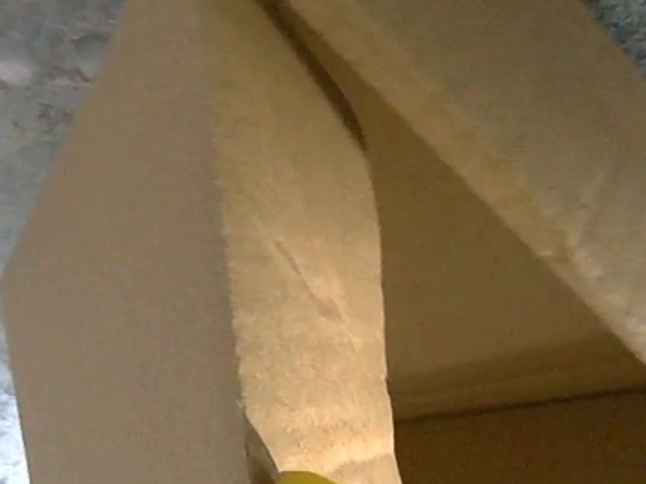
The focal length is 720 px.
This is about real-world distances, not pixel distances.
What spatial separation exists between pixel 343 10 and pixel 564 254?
0.167 ft

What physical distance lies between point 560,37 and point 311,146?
4.8 cm

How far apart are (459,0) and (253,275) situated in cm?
5.6

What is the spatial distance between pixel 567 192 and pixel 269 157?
0.049 metres

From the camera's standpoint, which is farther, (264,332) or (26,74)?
(26,74)

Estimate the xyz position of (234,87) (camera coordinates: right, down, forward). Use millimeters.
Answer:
(-15, -26, 119)

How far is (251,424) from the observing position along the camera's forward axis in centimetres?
10.5

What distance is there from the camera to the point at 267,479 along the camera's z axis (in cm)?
10.3

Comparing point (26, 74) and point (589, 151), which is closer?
point (589, 151)

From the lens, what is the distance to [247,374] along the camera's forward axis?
10.7cm

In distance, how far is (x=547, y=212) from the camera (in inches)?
4.48

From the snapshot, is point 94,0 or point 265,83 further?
point 94,0

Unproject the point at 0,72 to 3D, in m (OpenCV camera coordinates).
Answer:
(-0.137, -0.072, 0.294)

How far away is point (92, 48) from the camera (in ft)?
0.815

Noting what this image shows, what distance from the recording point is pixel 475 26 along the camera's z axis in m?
0.119

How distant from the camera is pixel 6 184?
1.212 ft

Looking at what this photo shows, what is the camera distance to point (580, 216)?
0.386 feet

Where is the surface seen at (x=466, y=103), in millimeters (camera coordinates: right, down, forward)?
(22, -21, 112)

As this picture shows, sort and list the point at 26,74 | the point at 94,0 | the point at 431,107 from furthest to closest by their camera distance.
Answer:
the point at 26,74
the point at 94,0
the point at 431,107

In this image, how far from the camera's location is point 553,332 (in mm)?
208

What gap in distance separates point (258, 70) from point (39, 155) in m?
0.236

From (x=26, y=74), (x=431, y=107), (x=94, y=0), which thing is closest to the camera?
(x=431, y=107)
